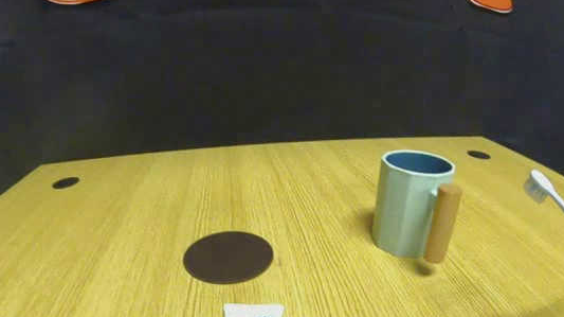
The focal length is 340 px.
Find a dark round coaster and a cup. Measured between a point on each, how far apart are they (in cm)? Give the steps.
Dark round coaster: pixel (229, 257), depth ≈ 35.4 cm
Cup: pixel (417, 190), depth ≈ 29.1 cm
Offset in the image plane ≈ 19.6 cm
Depth offset = 35.4 − 29.1 = 6.3 cm
Total distance = √(offset in the image plane² + depth offset²) = √(19.6² + 6.3²) = 20.6 cm
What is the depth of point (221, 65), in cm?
63.7
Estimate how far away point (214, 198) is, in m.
0.49
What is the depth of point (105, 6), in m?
0.54
